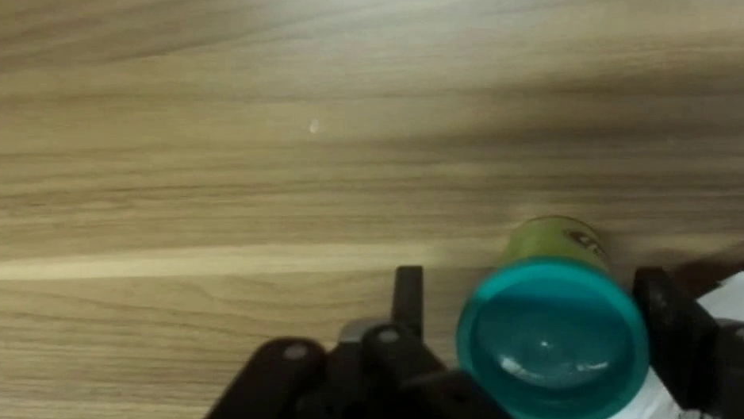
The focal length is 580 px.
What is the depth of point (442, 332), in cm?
22.3
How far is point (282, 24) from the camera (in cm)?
19.5
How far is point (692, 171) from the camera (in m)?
0.186
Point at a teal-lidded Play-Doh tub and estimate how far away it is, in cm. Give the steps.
Position in the image: (553, 351)
Edges: (497, 269), (631, 400)
Apparent size = √((631 - 497)² + (400 - 269)²) = 187 px
Physical size ≈ 5.1 cm
Depth = focal length × physical size / apparent size = 580 × 5.1 / 187 = 15.8 cm
